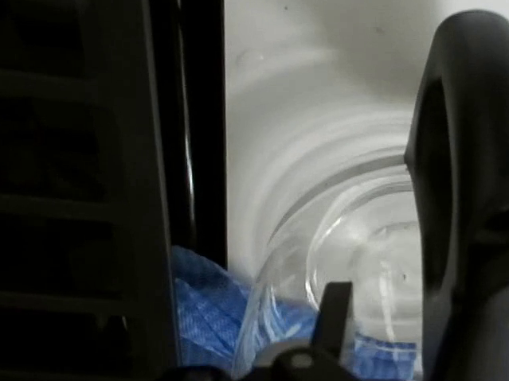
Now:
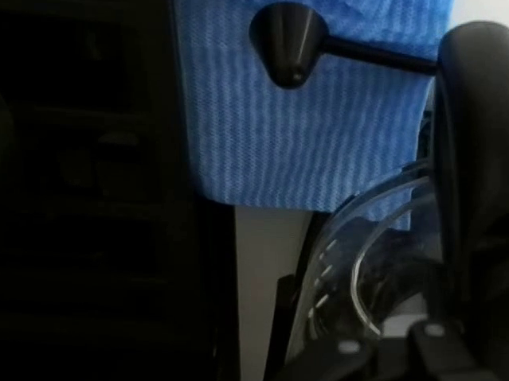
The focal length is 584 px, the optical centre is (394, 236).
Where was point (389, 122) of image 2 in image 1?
out of view
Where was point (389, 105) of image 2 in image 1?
out of view
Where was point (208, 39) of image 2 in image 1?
out of view
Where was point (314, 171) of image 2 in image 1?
out of view
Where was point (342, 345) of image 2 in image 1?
on the gripper
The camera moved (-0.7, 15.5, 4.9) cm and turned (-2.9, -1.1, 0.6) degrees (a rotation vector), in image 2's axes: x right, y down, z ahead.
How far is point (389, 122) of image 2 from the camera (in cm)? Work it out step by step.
In image 1: out of view, so can't triangulate
Depth ≈ 29.3 cm
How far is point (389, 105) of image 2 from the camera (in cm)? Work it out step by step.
In image 1: out of view, so can't triangulate
Depth ≈ 29.0 cm
